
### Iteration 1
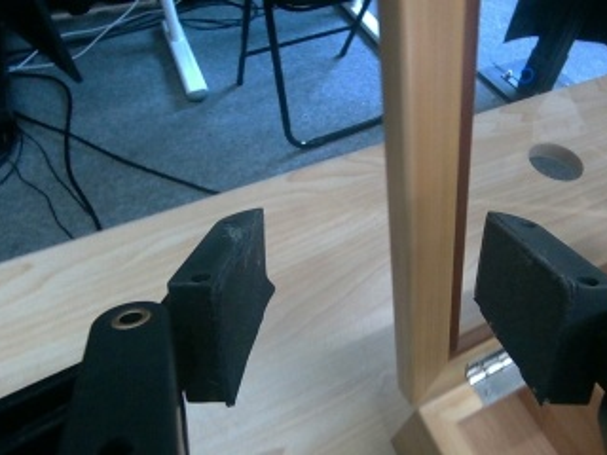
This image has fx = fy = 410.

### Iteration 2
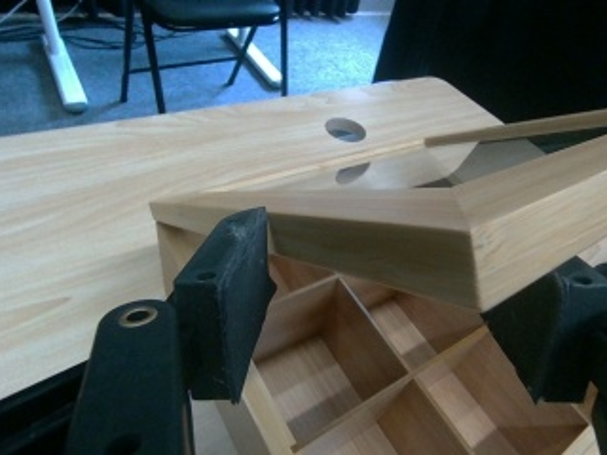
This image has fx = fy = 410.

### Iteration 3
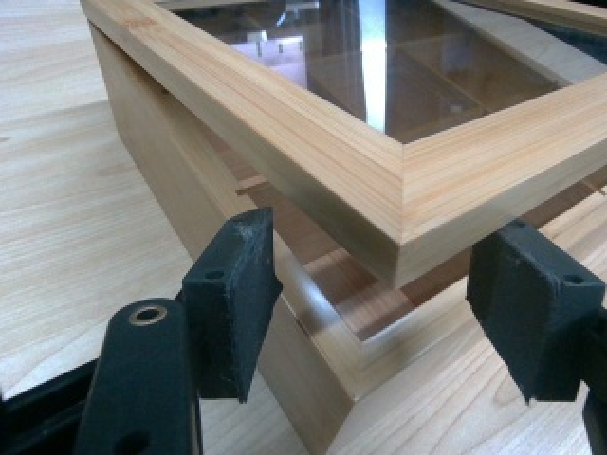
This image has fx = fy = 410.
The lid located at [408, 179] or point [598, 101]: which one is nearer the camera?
the lid located at [408, 179]
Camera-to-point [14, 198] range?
0.23 m
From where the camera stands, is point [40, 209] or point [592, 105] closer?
point [592, 105]
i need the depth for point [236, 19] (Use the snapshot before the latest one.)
1.13 m
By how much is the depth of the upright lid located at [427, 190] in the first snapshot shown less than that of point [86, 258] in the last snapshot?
0.08 m
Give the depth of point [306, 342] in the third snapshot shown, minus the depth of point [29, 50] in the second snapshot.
-1.50 m
